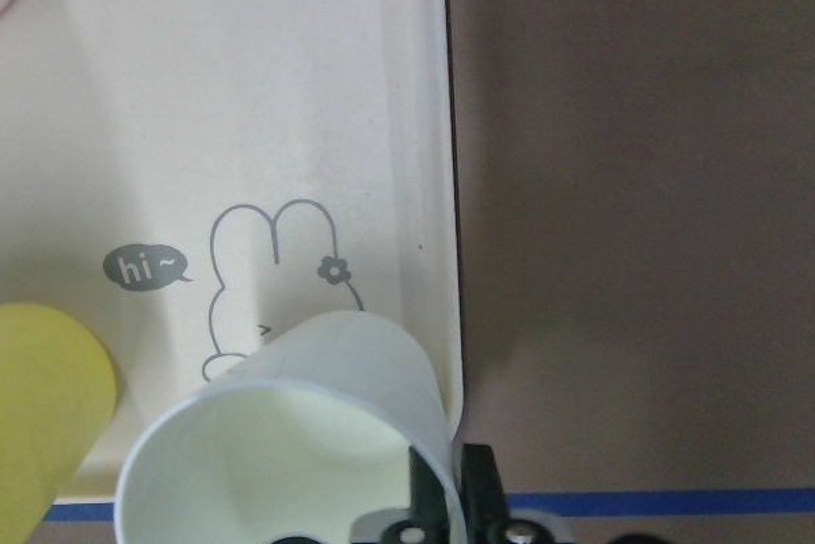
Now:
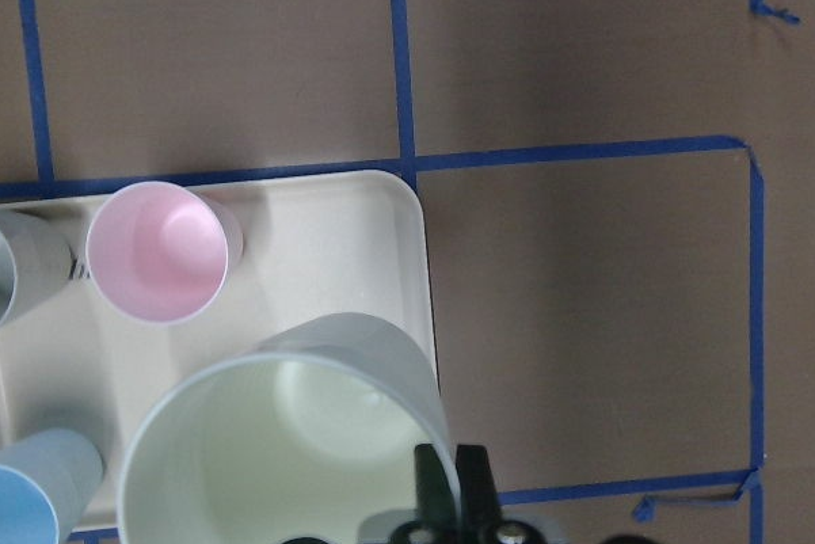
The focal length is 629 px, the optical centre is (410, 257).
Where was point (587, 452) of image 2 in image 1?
[759, 430]
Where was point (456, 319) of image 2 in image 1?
[505, 137]
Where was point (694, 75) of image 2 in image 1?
out of view
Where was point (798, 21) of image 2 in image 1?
out of view
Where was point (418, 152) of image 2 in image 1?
out of view
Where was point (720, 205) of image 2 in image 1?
out of view
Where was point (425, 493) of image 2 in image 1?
on the gripper
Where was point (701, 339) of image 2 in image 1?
out of view
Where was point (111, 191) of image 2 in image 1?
out of view
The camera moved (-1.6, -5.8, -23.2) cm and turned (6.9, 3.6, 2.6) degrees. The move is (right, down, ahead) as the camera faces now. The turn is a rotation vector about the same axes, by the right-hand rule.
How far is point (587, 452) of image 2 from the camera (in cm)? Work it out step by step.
In image 1: (759, 430)
Lens distortion: small
Without the rotation = (759, 430) rotated by (-6.9, -3.6, -2.6) degrees = (731, 492)
Parallax in x = 731 - 587 = 144 px
Pixels from centre = 731 - 410 = 321 px
Depth = (focal length · move right - pixels from centre · move ahead) / parallax = (629 · (-1.6) - 321 · (-23.2)) / 144 = (-1006.4 - (-7447.2)) / 144 = 6440.8 / 144 = 44.7 cm
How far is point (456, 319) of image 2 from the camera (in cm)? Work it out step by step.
In image 1: (505, 137)
Lens distortion: small
Without the rotation = (505, 137) rotated by (-6.9, -3.6, -2.6) degrees = (460, 211)
Parallax in y = 211 - 319 = -108 px
Pixels from centre = 211 - 257 = -46 px
Depth = (focal length · move down - pixels from centre · move ahead) / parallax = (629 · (-5.8) - (-46) · (-23.2)) / (-108) = (-3648.2 - 1067.2) / (-108) = -4715.4 / (-108) = 43.7 cm
